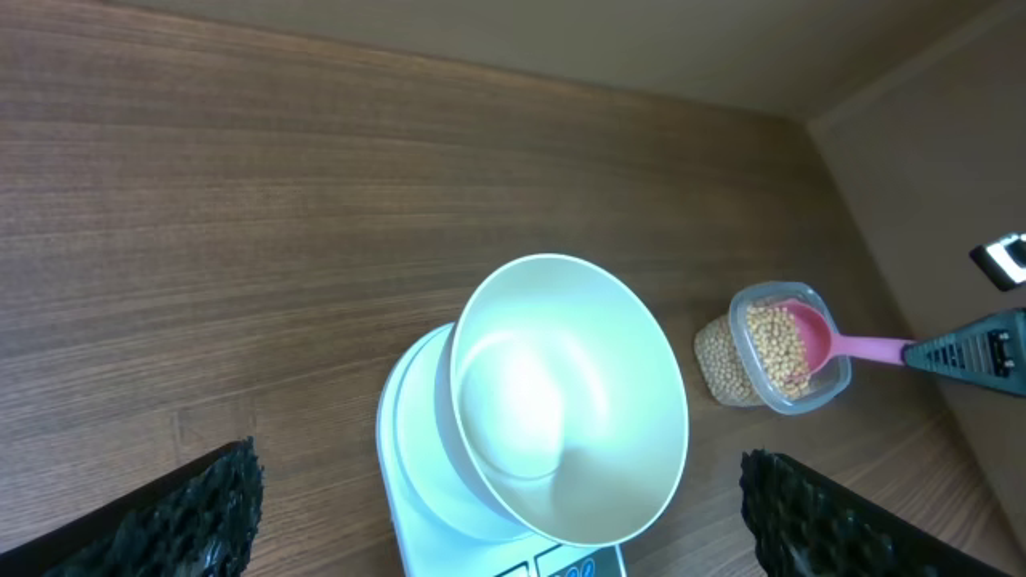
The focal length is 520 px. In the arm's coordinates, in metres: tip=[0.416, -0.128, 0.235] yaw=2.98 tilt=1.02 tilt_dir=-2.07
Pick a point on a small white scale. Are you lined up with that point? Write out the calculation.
Small white scale: at (460, 542)
Where the gripper would land if lowered vertically: (298, 526)
Error right in the picture: about 0.090 m
Error up in the picture: about -0.007 m
Picture right, in the arm's axes = (cos(yaw), sin(yaw)) = (cos(2.98), sin(2.98)) = (-0.987, 0.161)
Picture up, in the arm's axes = (-sin(yaw), cos(yaw)) = (-0.161, -0.987)
Move = error right * picture right + error up * picture up = 0.090 * (-0.987, 0.161) + (-0.007) * (-0.161, -0.987) = (-0.088, 0.021) m
Target = tip + move = (0.416, -0.128) + (-0.088, 0.021) = (0.328, -0.107) m
Distance to move = sqrt((-0.088)^2 + 0.021^2) = 0.090 m
Lined up (within 0.02 m)? 0.090 >= 0.02, so no
